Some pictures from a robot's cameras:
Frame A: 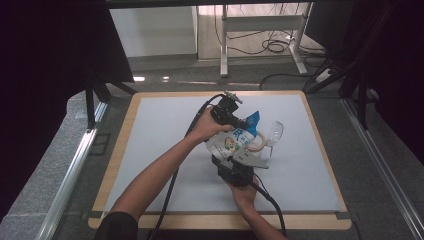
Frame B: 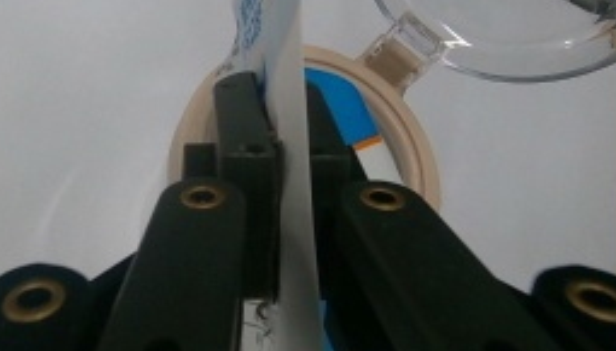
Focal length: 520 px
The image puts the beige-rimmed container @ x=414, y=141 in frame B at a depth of 168 mm.
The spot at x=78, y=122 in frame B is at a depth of 220 mm.
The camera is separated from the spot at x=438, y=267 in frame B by 68 mm.
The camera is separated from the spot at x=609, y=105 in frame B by 364 mm.
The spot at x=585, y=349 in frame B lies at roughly 62 mm from the camera.
